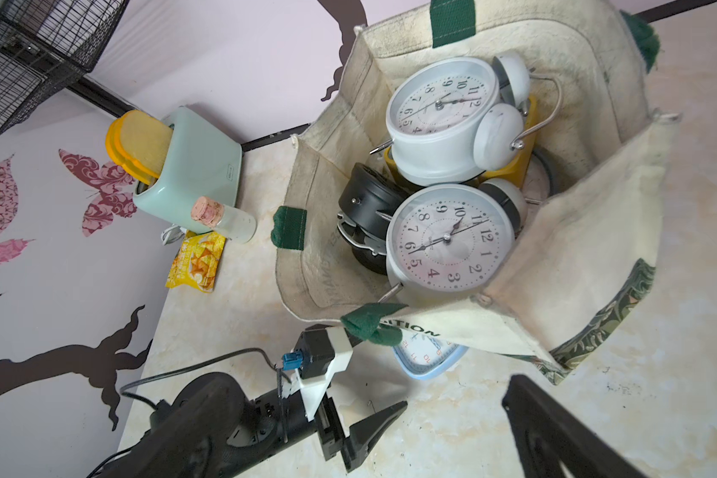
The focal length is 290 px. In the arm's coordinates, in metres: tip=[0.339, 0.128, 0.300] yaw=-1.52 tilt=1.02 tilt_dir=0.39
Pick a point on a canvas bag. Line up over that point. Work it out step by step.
Canvas bag: at (589, 235)
Going straight down, the gripper lands at: (493, 393)
Offset right in the image ≈ 0.093 m
Offset up in the image ≈ 0.079 m
Image right, in the arm's axes = (cos(yaw), sin(yaw)) = (cos(-1.52), sin(-1.52)) = (0.051, -0.999)
Image up, in the arm's axes = (-sin(yaw), cos(yaw)) = (0.999, 0.051)
Move = offset right × image right + offset up × image up = 0.093 × (0.051, -0.999) + 0.079 × (0.999, 0.051) = (0.084, -0.089) m
New position = tip + move = (0.339, 0.128) + (0.084, -0.089) = (0.423, 0.039) m
Distance to move = √(0.084² + (-0.089)²) = 0.122 m
Lined up already (within 0.02 m)? 0.122 ≥ 0.02, so no
